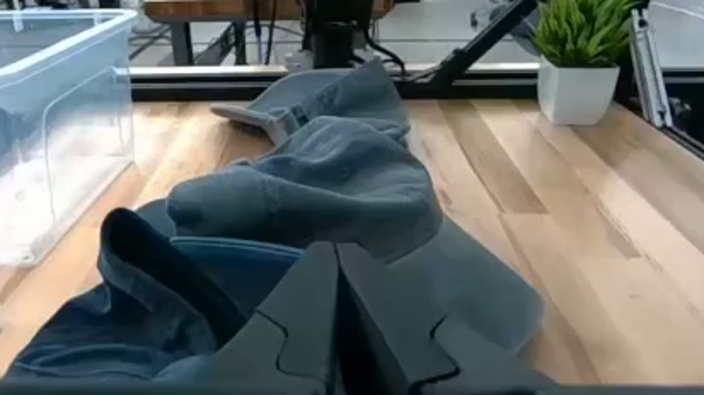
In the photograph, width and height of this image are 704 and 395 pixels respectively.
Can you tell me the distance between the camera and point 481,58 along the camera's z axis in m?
0.798

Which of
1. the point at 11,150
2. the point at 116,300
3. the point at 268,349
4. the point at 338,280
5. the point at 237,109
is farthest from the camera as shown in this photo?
the point at 237,109

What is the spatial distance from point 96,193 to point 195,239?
0.867ft

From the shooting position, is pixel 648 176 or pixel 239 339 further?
pixel 648 176

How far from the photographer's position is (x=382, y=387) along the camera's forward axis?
75mm

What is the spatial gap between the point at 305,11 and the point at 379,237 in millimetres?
458

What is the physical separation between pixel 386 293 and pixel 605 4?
2.095 ft

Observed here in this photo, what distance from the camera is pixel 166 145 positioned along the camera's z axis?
607mm

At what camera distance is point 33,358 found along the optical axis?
292mm

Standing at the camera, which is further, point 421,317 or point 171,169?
point 171,169

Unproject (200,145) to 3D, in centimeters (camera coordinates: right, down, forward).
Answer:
(-17.2, -5.9, 60.8)

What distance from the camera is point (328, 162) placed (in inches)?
14.32

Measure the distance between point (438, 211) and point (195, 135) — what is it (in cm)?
37.2

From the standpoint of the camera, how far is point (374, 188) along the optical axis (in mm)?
350

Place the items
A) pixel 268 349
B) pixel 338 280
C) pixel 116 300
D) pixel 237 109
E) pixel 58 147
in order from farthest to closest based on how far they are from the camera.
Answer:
pixel 237 109, pixel 58 147, pixel 116 300, pixel 338 280, pixel 268 349

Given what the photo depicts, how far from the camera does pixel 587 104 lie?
656 mm

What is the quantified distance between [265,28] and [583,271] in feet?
5.536

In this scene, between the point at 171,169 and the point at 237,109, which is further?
the point at 237,109

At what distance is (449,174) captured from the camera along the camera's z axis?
1.807 ft

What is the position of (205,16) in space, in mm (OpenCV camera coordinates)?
(-487, -603, 1769)

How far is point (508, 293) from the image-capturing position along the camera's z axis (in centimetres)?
33.4

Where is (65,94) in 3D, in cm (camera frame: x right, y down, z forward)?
(-22.7, -8.2, 41.3)

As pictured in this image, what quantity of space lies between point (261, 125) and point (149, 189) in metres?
0.158
